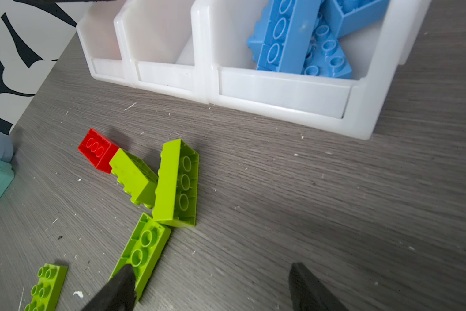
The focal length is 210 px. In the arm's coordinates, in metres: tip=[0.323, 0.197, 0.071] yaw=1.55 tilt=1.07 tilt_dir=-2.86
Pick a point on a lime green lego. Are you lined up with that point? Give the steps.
Lime green lego: pixel (174, 212)
Where the gripper would land, going straight down: (253, 276)
Error right in the picture ≈ -0.054 m
Error up in the picture ≈ 0.043 m
Picture right, in the arm's axes = (cos(yaw), sin(yaw)) = (cos(1.55), sin(1.55)) = (0.021, 1.000)
Picture up, in the arm's axes = (-sin(yaw), cos(yaw)) = (-1.000, 0.021)
Move = error right × picture right + error up × picture up = -0.054 × (0.021, 1.000) + 0.043 × (-1.000, 0.021) = (-0.044, -0.053) m
Target = tip + move = (0.323, 0.197) + (-0.044, -0.053) = (0.279, 0.144) m
Length of the move = √((-0.044)² + (-0.053)²) = 0.069 m
Lined up (within 0.02 m)? 0.069 ≥ 0.02, so no
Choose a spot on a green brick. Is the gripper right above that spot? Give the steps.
Green brick: pixel (150, 236)
Where the gripper would land, going straight down: (253, 276)
Error right in the picture ≈ -0.088 m
Error up in the picture ≈ 0.030 m
Picture right, in the arm's axes = (cos(yaw), sin(yaw)) = (cos(1.55), sin(1.55)) = (0.021, 1.000)
Picture up, in the arm's axes = (-sin(yaw), cos(yaw)) = (-1.000, 0.021)
Move = error right × picture right + error up × picture up = -0.088 × (0.021, 1.000) + 0.030 × (-1.000, 0.021) = (-0.032, -0.087) m
Target = tip + move = (0.323, 0.197) + (-0.032, -0.087) = (0.291, 0.110) m
Length of the move = √((-0.032)² + (-0.087)²) = 0.093 m
Lined up (within 0.02 m)? 0.093 ≥ 0.02, so no
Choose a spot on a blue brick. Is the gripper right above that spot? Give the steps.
Blue brick: pixel (356, 2)
Where the gripper would land, going straight down: (253, 276)
Error right in the picture ≈ 0.103 m
Error up in the picture ≈ 0.146 m
Picture right, in the arm's axes = (cos(yaw), sin(yaw)) = (cos(1.55), sin(1.55)) = (0.021, 1.000)
Picture up, in the arm's axes = (-sin(yaw), cos(yaw)) = (-1.000, 0.021)
Move = error right × picture right + error up × picture up = 0.103 × (0.021, 1.000) + 0.146 × (-1.000, 0.021) = (-0.144, 0.106) m
Target = tip + move = (0.323, 0.197) + (-0.144, 0.106) = (0.179, 0.303) m
Length of the move = √((-0.144)² + 0.106²) = 0.179 m
Lined up (within 0.02 m)? 0.179 ≥ 0.02, so no
